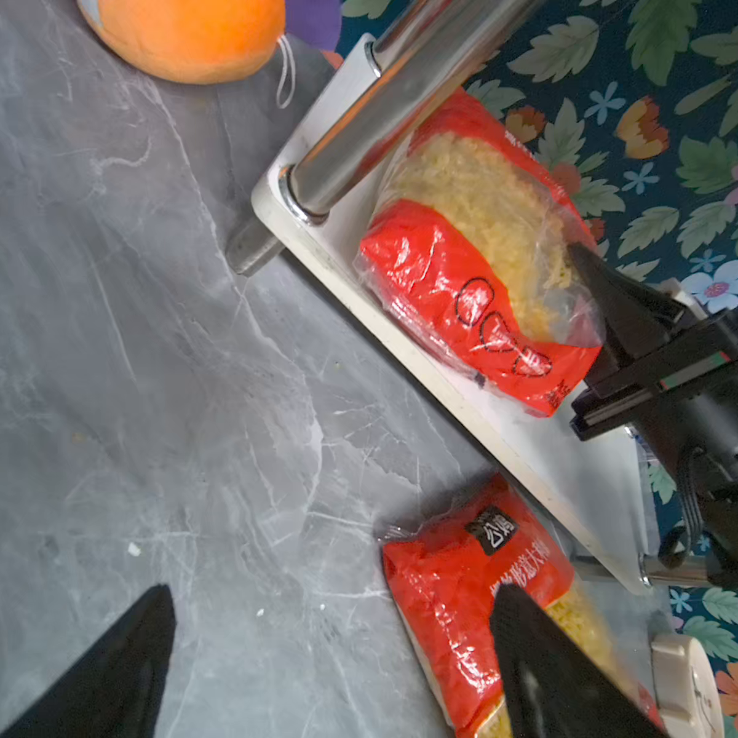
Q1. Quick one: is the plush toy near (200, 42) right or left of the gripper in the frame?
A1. left

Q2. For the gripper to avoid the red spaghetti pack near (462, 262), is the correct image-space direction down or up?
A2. down

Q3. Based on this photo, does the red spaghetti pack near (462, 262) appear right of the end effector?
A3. Yes

